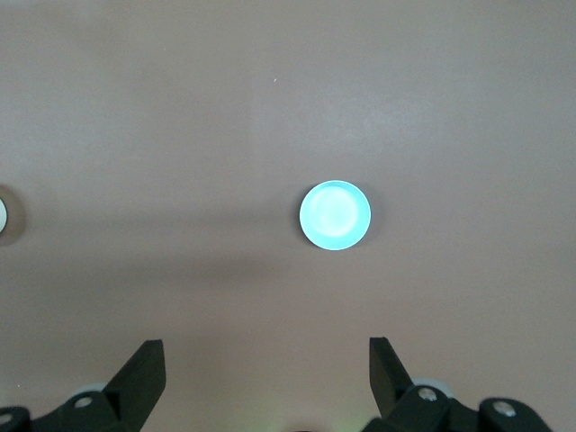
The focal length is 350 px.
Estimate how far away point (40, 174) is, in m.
0.644
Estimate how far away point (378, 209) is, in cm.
63.5
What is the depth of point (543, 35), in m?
0.577
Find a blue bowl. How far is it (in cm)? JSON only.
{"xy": [335, 214], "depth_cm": 62.7}
